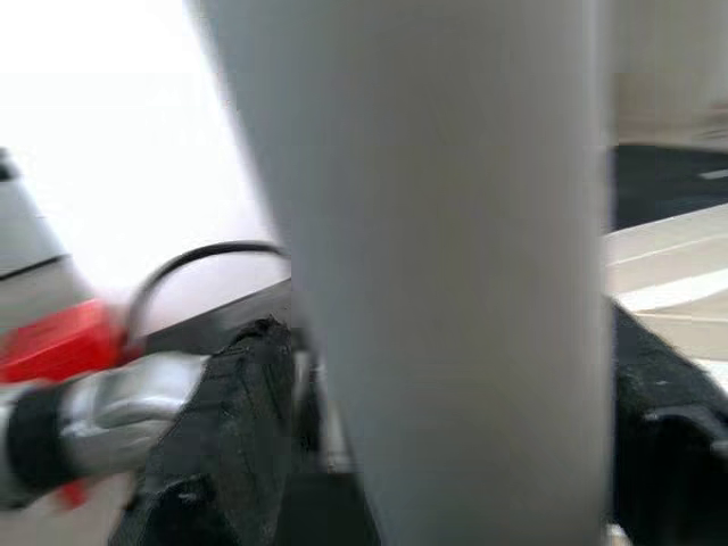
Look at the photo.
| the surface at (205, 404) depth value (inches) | 2.7 |
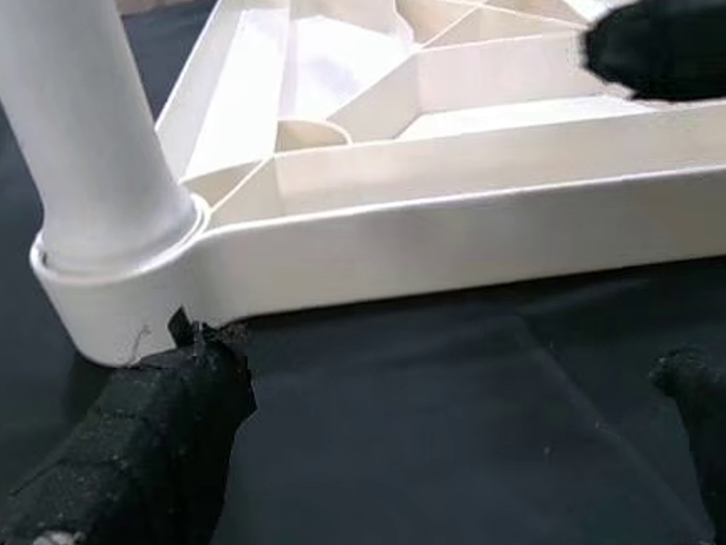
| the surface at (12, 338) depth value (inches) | 9.0 |
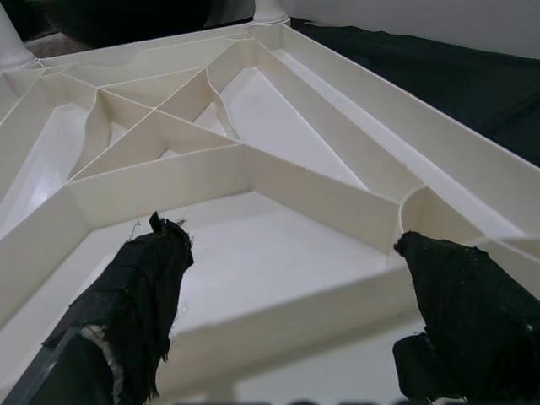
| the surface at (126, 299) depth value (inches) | 2.5 |
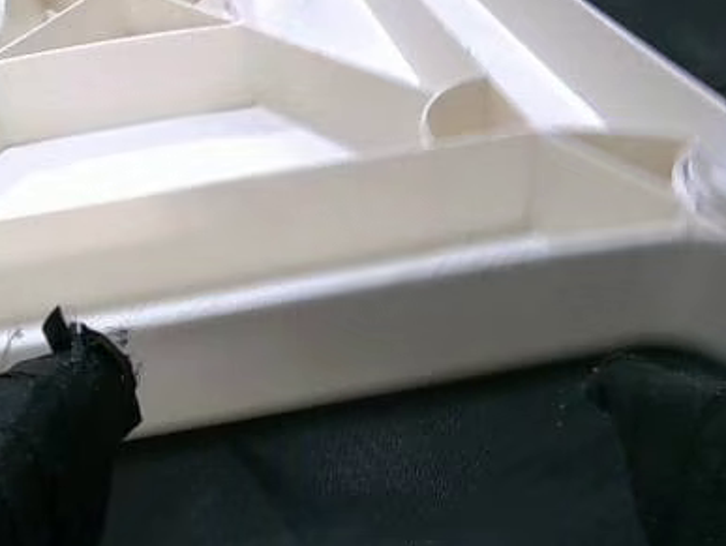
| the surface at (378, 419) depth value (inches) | 6.4 |
